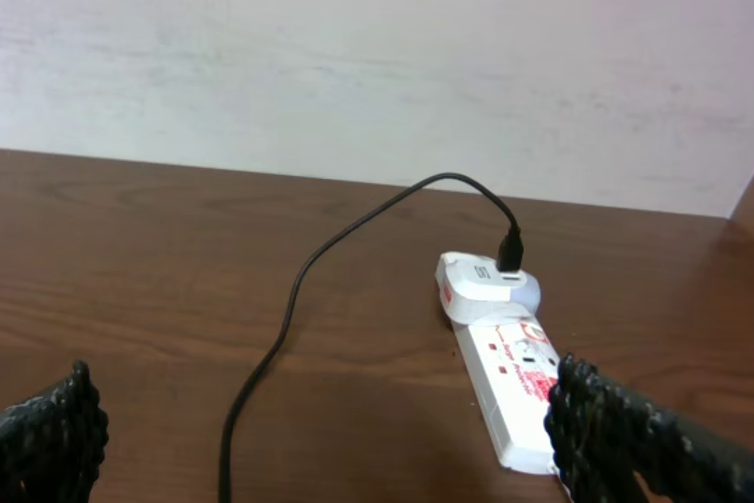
Does the gripper move toward the black plug when it travels right?
A) Yes
B) No
A
left or right: the white adapter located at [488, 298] position relative to gripper in the image?
A) left
B) right
B
